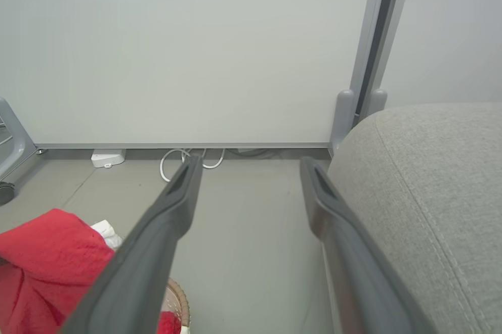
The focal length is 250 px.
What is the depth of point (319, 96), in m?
0.623
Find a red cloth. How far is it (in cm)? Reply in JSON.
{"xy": [57, 253], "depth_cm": 23.5}
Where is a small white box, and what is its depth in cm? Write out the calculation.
Location: (107, 157)
Edges: (91, 158), (124, 158)
Size in the image = 124 - 91 = 33 px
True size: about 10.1 cm
Depth = focal length * true size / size in the image = 250 * 10.1 / 33 = 76.5 cm
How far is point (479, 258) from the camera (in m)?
0.157
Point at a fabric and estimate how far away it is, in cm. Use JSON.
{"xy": [453, 174], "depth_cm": 21.3}
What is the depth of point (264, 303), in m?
0.456
